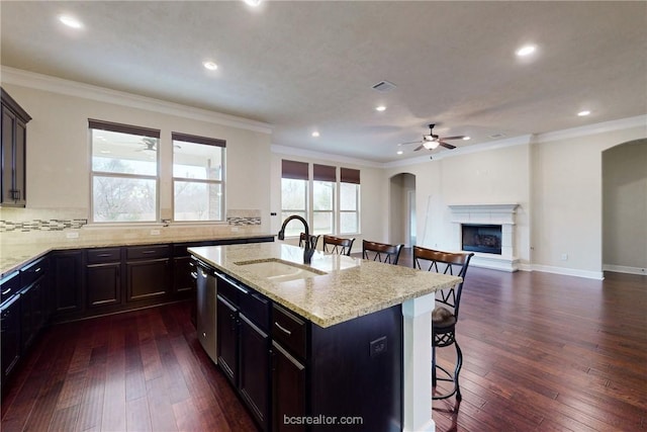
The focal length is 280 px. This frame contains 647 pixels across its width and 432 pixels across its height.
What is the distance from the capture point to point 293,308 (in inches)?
47.5

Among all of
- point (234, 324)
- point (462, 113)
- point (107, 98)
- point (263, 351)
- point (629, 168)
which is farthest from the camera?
point (629, 168)

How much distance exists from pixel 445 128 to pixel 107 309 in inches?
249

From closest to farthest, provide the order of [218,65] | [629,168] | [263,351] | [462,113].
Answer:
[263,351] → [218,65] → [462,113] → [629,168]

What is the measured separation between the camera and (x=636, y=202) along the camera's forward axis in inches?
230

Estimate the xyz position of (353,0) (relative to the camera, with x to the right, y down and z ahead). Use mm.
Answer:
(236, -1708, 2186)

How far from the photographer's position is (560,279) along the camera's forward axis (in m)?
5.33

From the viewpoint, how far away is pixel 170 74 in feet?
11.1

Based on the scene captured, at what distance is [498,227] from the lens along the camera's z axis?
6602mm

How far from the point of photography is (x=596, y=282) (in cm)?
511

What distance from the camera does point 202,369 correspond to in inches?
91.4

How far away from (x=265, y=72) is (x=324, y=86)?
812 millimetres

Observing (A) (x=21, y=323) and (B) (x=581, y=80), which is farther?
(B) (x=581, y=80)

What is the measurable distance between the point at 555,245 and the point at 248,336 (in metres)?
6.89

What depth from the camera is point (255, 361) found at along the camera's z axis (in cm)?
165

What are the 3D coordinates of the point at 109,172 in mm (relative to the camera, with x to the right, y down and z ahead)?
(-3103, -631, 4000)

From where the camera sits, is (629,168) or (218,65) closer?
(218,65)

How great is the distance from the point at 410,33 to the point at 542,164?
540 cm

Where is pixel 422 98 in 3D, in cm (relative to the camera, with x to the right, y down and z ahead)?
(146, -173, 407)

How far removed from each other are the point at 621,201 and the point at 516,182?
2.18 m

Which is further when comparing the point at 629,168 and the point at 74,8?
the point at 629,168

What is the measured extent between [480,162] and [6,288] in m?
8.15

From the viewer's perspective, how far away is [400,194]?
33.3 feet
